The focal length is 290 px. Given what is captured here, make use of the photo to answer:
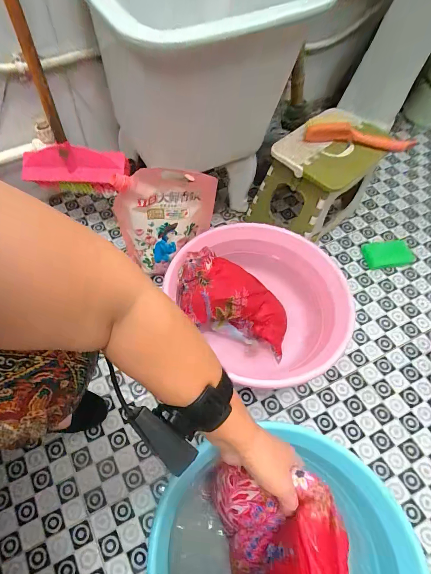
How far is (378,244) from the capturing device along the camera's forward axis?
86.9cm

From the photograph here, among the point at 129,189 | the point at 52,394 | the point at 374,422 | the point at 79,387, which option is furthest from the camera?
the point at 374,422

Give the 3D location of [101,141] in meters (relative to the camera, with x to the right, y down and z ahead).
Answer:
(-0.301, -0.350, 0.763)

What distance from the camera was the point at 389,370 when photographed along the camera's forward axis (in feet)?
2.15

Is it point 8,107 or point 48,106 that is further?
point 8,107

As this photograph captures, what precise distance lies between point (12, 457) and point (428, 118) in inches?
60.25

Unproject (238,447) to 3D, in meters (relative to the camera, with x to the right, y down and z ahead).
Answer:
(0.020, 0.159, 0.260)

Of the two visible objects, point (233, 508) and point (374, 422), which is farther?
point (374, 422)

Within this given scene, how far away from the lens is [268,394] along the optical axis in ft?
1.90

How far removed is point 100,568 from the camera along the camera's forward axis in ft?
1.22

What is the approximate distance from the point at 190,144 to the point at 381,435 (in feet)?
2.35

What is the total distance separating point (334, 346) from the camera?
1.762ft

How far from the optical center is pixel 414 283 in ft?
2.64

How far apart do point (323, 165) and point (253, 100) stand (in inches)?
7.42

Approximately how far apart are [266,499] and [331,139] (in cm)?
71.1

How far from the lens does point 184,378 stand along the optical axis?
23.4 centimetres

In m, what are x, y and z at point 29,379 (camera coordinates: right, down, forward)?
(-0.144, 0.073, 0.191)

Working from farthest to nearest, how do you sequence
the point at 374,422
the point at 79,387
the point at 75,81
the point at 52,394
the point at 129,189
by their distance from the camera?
the point at 75,81, the point at 374,422, the point at 129,189, the point at 79,387, the point at 52,394

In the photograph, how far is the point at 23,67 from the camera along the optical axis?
1.894 feet

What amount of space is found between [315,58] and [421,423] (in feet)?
3.59

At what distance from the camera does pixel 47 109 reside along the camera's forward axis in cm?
57.2

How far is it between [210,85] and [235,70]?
45 mm

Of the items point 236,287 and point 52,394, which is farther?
point 236,287
